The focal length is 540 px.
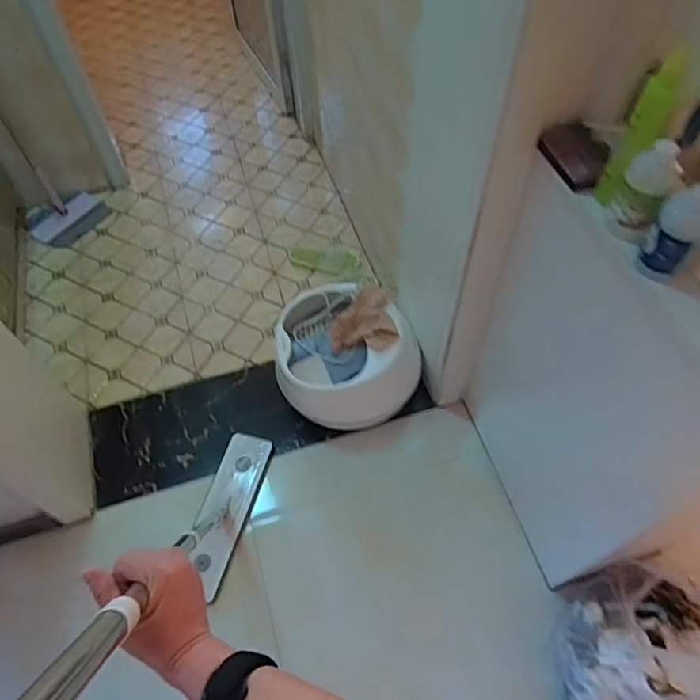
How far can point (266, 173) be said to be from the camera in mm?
1983

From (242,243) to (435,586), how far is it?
118.9cm

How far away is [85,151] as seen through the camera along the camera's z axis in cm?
182.6

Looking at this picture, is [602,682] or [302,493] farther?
[302,493]

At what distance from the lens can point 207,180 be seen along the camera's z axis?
1.97 metres

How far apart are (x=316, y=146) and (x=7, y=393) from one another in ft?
4.53

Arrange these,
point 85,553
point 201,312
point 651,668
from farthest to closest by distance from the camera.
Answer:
1. point 201,312
2. point 85,553
3. point 651,668

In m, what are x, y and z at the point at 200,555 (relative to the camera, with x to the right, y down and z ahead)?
(-0.339, 0.467, 1.231)

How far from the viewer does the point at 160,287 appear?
5.528 ft

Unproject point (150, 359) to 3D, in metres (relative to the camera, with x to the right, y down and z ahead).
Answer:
(-0.572, 0.026, 1.549)

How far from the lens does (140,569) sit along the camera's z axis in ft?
1.45

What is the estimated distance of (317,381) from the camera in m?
1.29

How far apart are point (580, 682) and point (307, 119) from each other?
1.88m

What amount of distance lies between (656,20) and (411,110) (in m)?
0.51

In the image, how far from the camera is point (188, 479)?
1.34m

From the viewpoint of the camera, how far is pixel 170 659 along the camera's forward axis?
41.3cm

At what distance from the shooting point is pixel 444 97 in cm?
91.4

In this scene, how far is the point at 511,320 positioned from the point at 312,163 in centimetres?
107.6

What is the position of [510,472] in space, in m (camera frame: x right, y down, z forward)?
(0.397, 0.303, 1.342)

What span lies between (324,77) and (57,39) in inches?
31.98

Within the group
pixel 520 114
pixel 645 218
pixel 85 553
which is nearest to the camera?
pixel 645 218

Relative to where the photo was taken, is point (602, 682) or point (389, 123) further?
point (389, 123)
